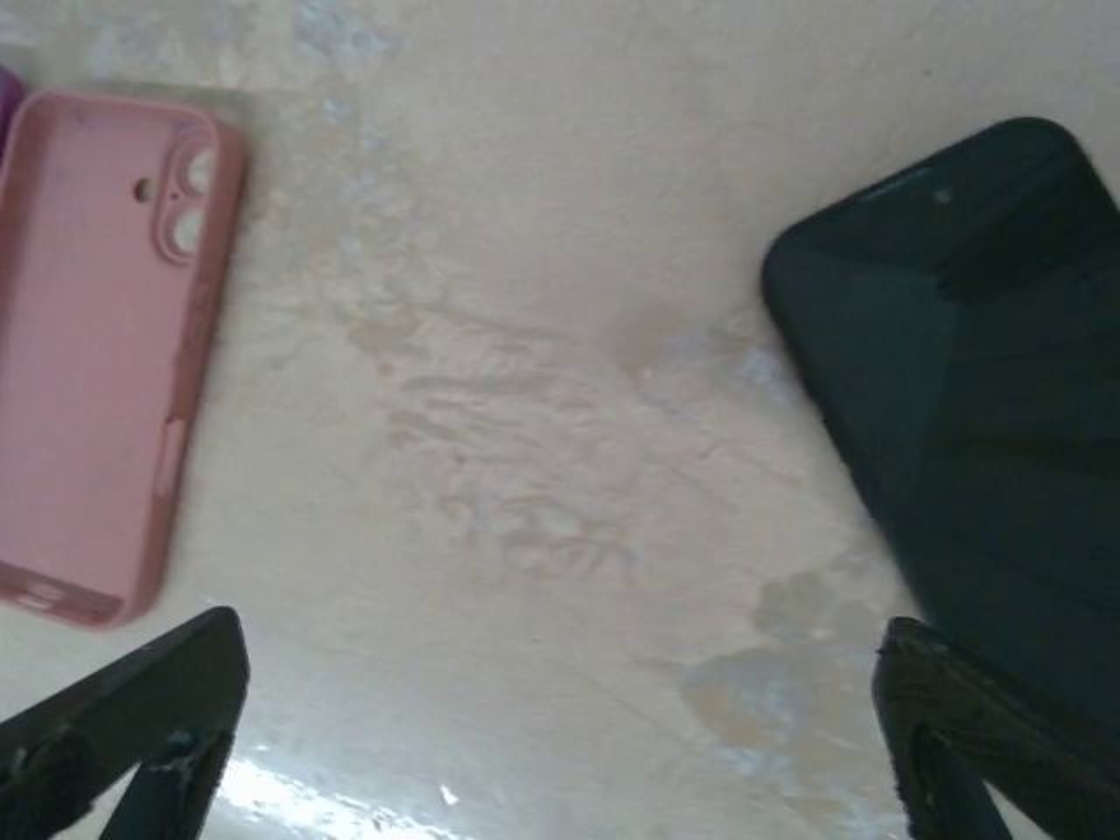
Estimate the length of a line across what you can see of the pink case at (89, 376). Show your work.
Real size ≈ 15.6 cm
Edges: (53, 615), (132, 100)
Size in pixels = √((132 - 53)² + (615 - 100)²) = 521 px
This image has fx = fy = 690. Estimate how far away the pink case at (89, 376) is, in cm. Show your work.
Distance = focal length · real size / size in pixels = 690 · 15.6 / 521 = 20.7 cm
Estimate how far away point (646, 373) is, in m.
0.18
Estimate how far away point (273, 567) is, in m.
0.19
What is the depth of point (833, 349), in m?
0.16
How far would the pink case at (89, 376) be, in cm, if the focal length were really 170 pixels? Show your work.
Distance = focal length · real size / size in pixels = 170 · 15.6 / 521 = 5.1 cm
